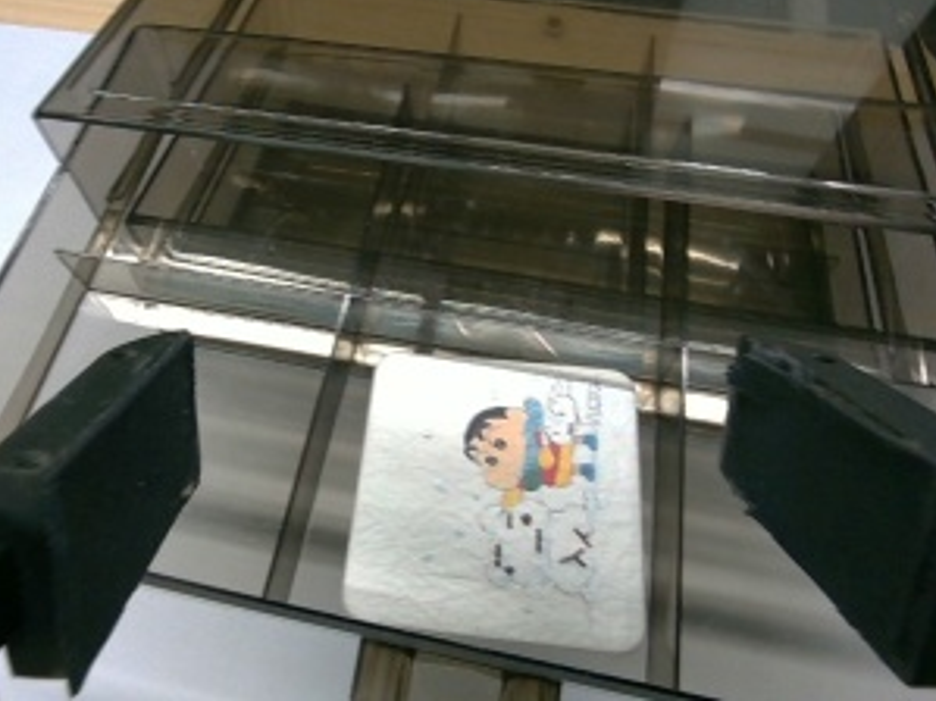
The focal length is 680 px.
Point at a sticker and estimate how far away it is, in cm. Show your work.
Pixel: (496, 505)
Edge pixels: (357, 489), (641, 515)
Size in the image = √((641 − 357)² + (515 − 489)²) = 285 px
True size ≈ 5.7 cm
Depth = focal length × true size / size in the image = 680 × 5.7 / 285 = 13.6 cm
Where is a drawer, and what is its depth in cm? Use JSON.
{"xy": [255, 467], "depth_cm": 21.9}
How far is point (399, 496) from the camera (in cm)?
13.8
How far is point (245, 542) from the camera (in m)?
0.206
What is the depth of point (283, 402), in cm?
23.2
